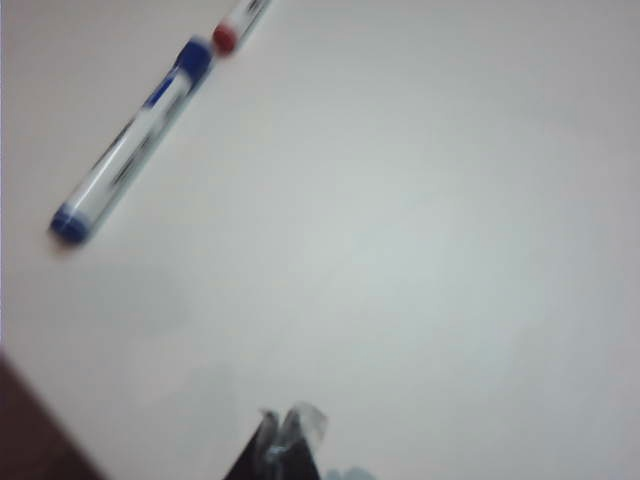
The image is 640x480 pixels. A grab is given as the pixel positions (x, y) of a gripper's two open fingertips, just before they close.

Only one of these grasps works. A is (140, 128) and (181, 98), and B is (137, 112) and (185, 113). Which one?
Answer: B

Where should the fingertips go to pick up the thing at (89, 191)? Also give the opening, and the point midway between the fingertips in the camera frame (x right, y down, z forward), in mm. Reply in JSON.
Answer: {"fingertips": [[118, 130], [173, 137]], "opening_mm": 35, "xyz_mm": [-98, -57, 247]}

